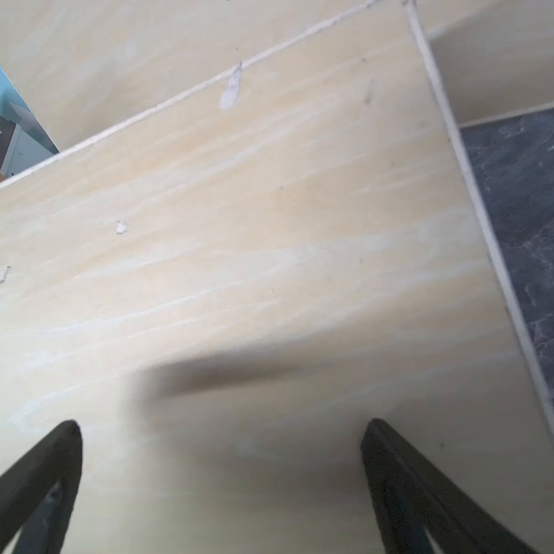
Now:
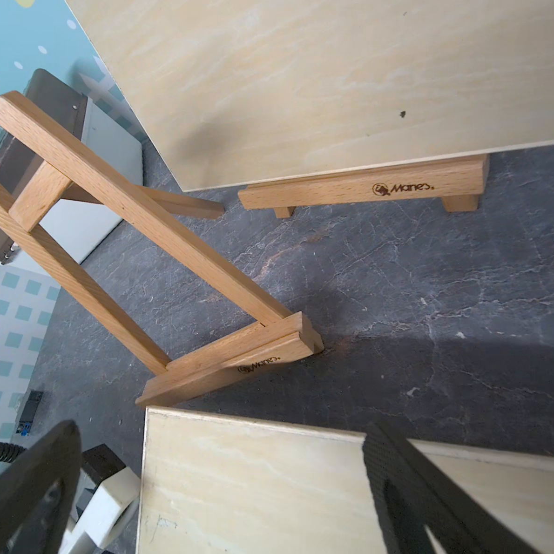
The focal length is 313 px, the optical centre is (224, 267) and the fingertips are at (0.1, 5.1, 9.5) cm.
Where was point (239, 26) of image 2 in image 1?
[122, 55]
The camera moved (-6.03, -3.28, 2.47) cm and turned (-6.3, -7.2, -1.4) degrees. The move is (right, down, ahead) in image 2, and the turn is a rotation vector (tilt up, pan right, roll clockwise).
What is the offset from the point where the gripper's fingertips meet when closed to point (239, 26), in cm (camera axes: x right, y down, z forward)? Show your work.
Match in image 1: (122, 55)
Lens distortion: small
Without the rotation = (122, 55) rotated by (6.3, 7.2, 1.4) degrees = (163, 7)
Shift in x = 163 - 239 = -76 px
Pixels from centre = 163 - 224 = -61 px
Depth = (focal length * move right - pixels from centre * move ahead) / shift = (313 * (-6.03) - (-61) * 2.47) / (-76) = (-1887.39 - (-150.67)) / (-76) = -1736.72 / (-76) = 22.9 cm
Right of the camera: about 1.2 cm
Down from the camera: about -16.5 cm
From the fingertips = (right, down, depth) - fingertips = (1.2, -16.5, 22.9) - (0.1, 5.1, 9.5) = (1.1, -21.6, 13.4) cm
Would the fingertips close on that exact spot? no
